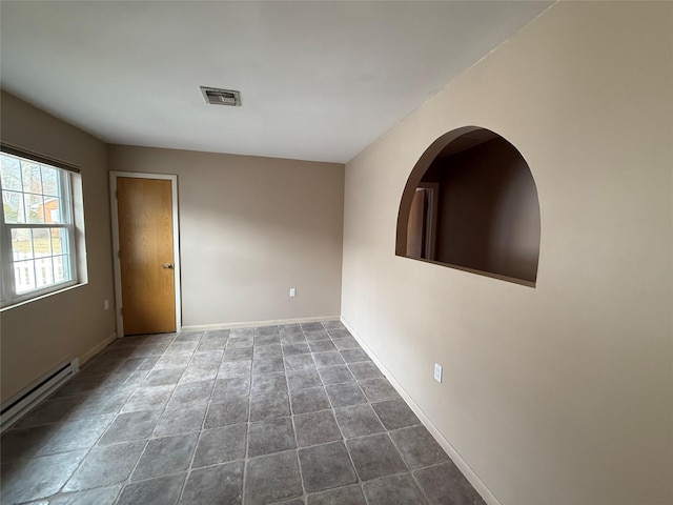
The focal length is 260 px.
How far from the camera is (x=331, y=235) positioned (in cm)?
388

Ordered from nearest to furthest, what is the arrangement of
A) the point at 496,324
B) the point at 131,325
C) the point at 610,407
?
the point at 610,407, the point at 496,324, the point at 131,325

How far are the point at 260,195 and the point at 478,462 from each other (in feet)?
11.1

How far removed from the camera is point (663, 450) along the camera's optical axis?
78 cm

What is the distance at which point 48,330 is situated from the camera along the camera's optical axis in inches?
86.9

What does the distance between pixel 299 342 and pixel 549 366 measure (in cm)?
262

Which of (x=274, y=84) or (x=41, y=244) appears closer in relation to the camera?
(x=274, y=84)

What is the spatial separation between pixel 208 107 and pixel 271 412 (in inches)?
95.6

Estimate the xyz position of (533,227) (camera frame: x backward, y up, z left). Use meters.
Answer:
(-2.52, 0.24, -1.88)

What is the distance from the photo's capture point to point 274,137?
9.01 ft

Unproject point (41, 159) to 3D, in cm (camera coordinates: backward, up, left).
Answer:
(-212, 75, 237)

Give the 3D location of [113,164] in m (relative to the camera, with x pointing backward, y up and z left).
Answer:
(-3.10, 1.03, 2.63)

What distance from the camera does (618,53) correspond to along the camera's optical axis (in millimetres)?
879

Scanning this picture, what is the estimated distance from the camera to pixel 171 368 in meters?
2.61

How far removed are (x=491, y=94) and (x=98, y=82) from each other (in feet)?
7.97

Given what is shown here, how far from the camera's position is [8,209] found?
193cm

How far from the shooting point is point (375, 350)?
9.23 feet

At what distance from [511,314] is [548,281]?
0.24m

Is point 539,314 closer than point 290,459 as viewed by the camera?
Yes

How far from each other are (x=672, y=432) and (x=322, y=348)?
2.68 m

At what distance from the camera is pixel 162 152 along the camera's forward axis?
3219 millimetres

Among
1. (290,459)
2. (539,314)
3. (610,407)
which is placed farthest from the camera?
(290,459)

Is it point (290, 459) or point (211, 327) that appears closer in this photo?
point (290, 459)
